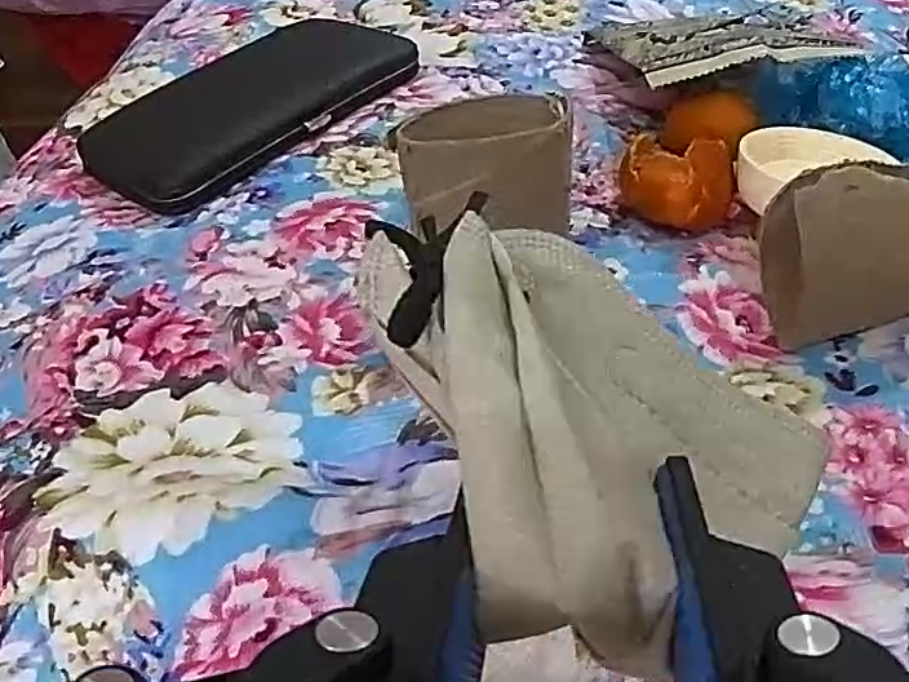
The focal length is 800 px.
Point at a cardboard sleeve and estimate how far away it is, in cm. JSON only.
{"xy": [486, 165], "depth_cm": 21.0}
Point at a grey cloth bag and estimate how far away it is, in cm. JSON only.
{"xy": [576, 398], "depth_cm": 12.9}
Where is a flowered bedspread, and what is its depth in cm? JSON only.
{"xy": [124, 450], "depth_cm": 17.8}
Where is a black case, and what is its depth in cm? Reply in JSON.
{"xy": [253, 114], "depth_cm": 30.4}
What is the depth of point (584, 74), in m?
0.362
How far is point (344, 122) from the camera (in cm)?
32.5
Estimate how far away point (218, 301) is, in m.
0.231
